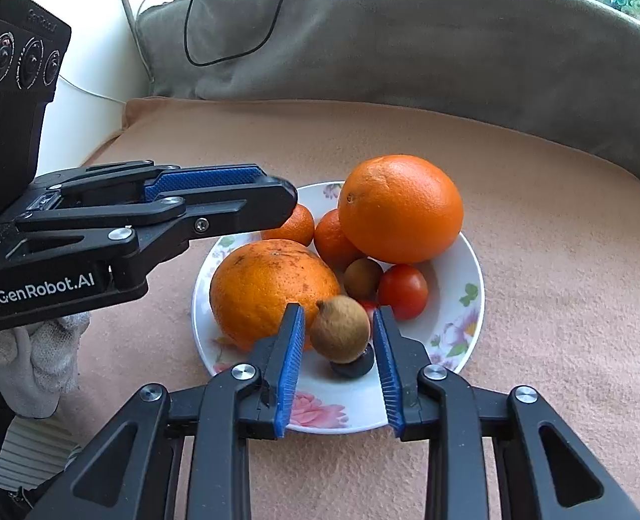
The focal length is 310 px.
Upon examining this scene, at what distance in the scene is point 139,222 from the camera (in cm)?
8.1

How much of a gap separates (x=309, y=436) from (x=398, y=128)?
30.4cm

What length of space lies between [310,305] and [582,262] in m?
0.221

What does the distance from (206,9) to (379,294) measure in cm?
40.9

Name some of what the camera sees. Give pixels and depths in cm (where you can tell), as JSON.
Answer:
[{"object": "dark fruit", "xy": [353, 366]}, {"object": "brown fruit", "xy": [339, 329], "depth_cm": 12.4}]

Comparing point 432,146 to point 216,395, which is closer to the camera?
point 216,395

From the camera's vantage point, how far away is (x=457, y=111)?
0.293m

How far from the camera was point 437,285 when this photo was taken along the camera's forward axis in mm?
183

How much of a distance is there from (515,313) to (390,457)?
0.402ft

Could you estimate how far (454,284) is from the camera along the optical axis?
0.175 m

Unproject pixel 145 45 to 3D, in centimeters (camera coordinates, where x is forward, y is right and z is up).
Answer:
(38.7, -32.3, 37.6)

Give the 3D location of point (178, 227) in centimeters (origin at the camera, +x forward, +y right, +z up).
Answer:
(9.2, -4.6, 1.0)

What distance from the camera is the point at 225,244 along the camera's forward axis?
0.218 m

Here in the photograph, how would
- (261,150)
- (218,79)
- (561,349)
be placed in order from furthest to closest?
(218,79), (261,150), (561,349)

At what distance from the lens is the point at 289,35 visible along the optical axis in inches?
11.24

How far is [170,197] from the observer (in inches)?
3.83

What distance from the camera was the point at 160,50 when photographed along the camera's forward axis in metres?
0.389

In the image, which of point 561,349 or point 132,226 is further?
point 561,349
